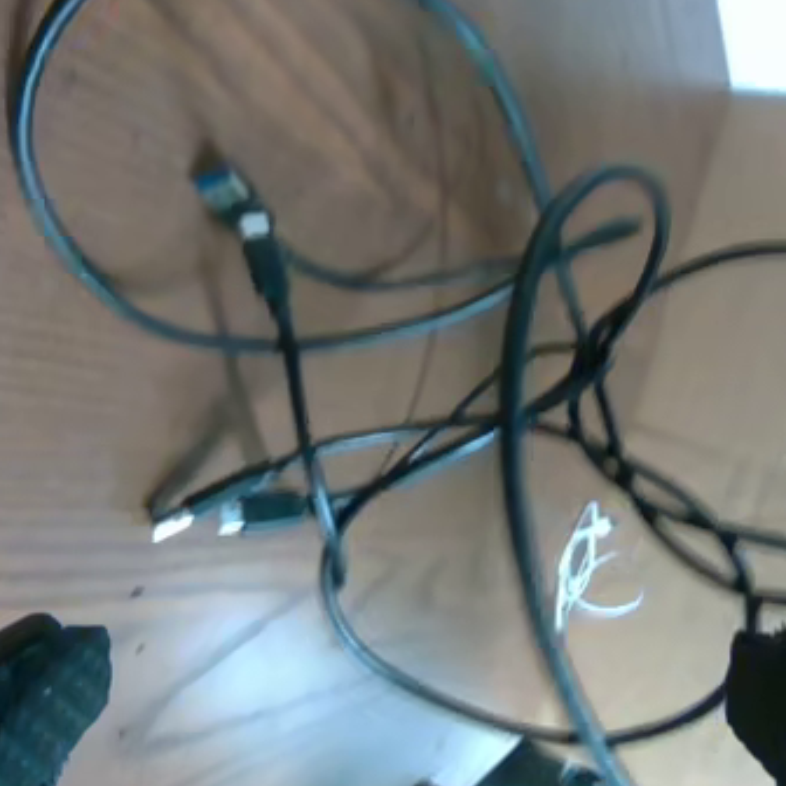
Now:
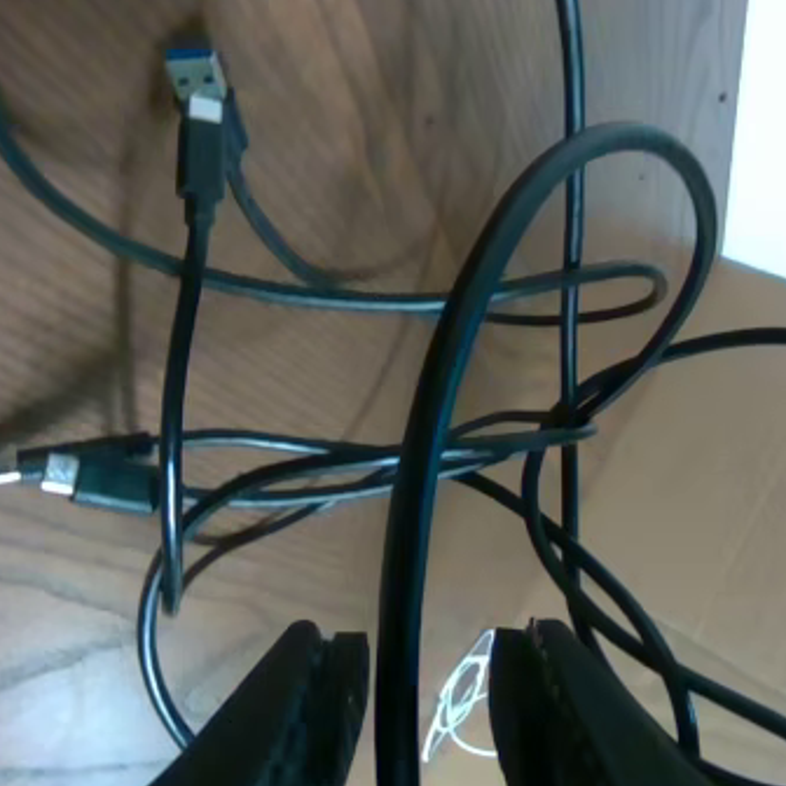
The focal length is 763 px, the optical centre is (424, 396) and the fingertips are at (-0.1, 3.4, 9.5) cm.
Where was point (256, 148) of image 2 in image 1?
[281, 213]
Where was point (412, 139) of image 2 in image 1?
[401, 140]
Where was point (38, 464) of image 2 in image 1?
[204, 506]
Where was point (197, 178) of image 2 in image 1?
[271, 284]
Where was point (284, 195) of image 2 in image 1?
[311, 233]
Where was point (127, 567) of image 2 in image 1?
[273, 554]
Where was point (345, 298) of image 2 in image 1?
[394, 327]
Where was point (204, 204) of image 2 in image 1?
[282, 301]
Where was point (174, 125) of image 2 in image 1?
[235, 241]
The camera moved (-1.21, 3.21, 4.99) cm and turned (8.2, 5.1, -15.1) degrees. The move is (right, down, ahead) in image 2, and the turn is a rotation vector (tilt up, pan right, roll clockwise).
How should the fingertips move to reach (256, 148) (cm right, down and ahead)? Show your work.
Match in image 1: (281, 213)
Lens distortion: small
Corrected for the turn = (281, 213) rotated by (-8.2, -5.1, 15.1) degrees = (253, 283)
Parallax in y = 283 - 148 = 135 px
Pixels from centre = 283 - 396 = -113 px
Depth = (focal length * move down - pixels from centre * move ahead) / parallax = (763 * 3.21 - (-113) * 4.99) / 135 = (2449.23 - (-563.87)) / 135 = 3013.1 / 135 = 22.3 cm
Right of the camera = (x - centre x) * depth / focal length = (256 - 424) * 22.3 / 763 = -4.9 cm
Down from the camera = (y - centre y) * depth / focal length = (148 - 396) * 22.3 / 763 = -7.2 cm
Offset = (right, down, depth) - fingertips = (-4.9, -7.2, 22.3) - (-0.1, 3.4, 9.5) = (-4.8, -10.6, 12.8) cm
If I closed now, would that point be between the fingertips? no
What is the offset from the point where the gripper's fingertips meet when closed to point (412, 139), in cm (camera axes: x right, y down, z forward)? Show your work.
Match in image 1: (401, 140)
Lens distortion: small
Corrected for the turn = (401, 140) rotated by (-8.2, -5.1, 15.1) degrees = (387, 249)
Parallax in y = 249 - 139 = 110 px
Pixels from centre = 249 - 396 = -147 px
Depth = (focal length * move down - pixels from centre * move ahead) / parallax = (763 * 3.21 - (-147) * 4.99) / 110 = (2449.23 - (-733.53)) / 110 = 3182.76 / 110 = 28.9 cm
Right of the camera = (x - centre x) * depth / focal length = (412 - 424) * 28.9 / 763 = -0.5 cm
Down from the camera = (y - centre y) * depth / focal length = (139 - 396) * 28.9 / 763 = -9.7 cm
Offset = (right, down, depth) - fingertips = (-0.5, -9.7, 28.9) - (-0.1, 3.4, 9.5) = (-0.4, -13.1, 19.4) cm
If I closed now, would that point be between the fingertips? no
